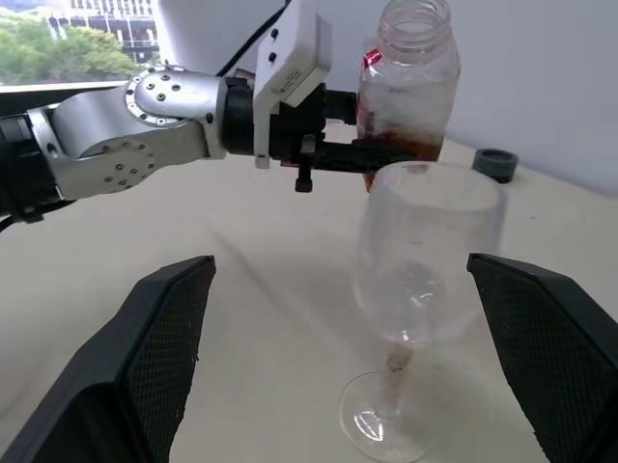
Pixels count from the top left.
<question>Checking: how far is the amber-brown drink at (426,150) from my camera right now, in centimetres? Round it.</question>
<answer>26 cm.</answer>
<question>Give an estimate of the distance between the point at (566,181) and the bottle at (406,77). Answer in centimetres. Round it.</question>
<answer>50 cm.</answer>
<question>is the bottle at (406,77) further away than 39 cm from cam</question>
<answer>No.</answer>
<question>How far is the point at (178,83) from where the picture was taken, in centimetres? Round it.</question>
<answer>25 cm.</answer>
